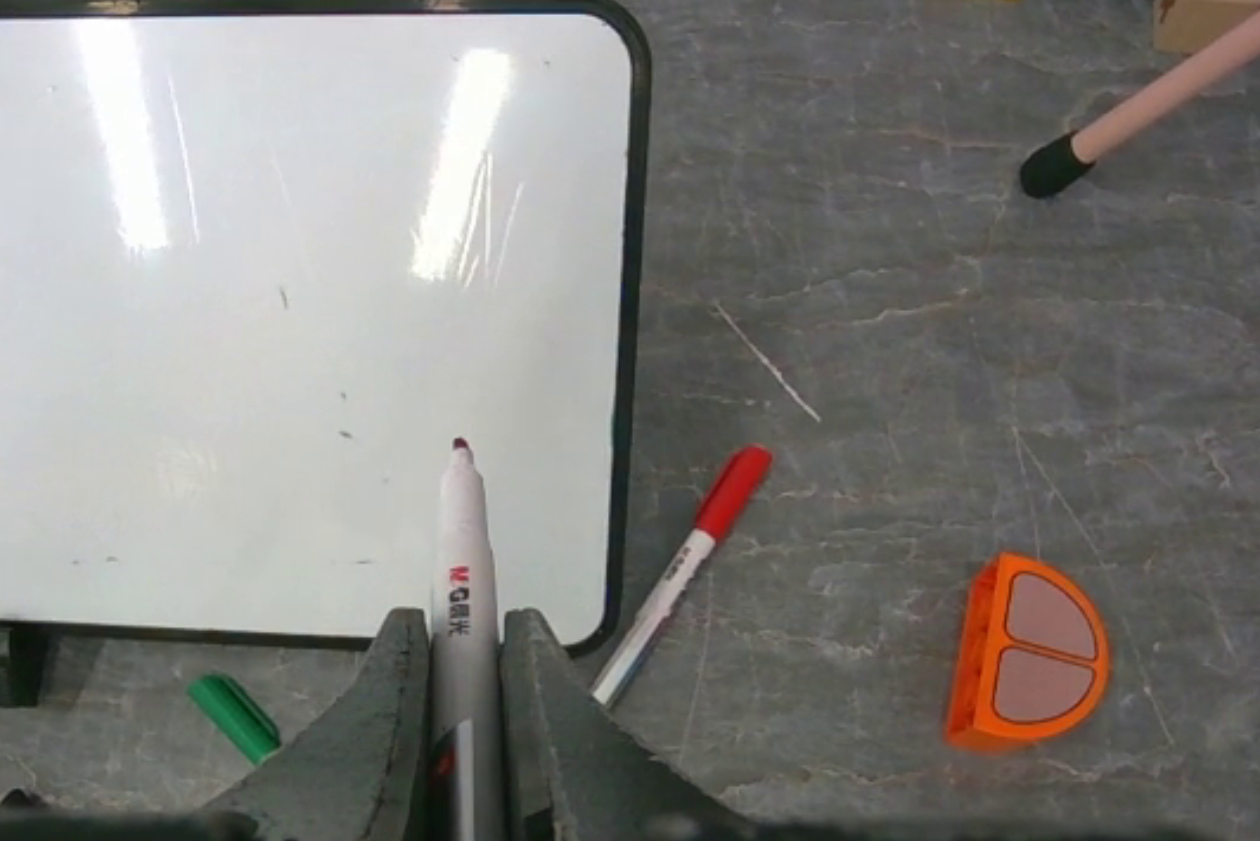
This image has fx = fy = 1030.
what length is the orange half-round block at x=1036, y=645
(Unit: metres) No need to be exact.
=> close to 0.06 metres
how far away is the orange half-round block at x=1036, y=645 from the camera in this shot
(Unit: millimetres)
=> Roughly 336 millimetres.
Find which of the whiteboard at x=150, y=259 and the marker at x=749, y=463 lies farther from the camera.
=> The marker is deeper.
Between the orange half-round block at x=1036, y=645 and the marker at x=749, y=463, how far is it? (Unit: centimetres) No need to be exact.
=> About 12 centimetres.
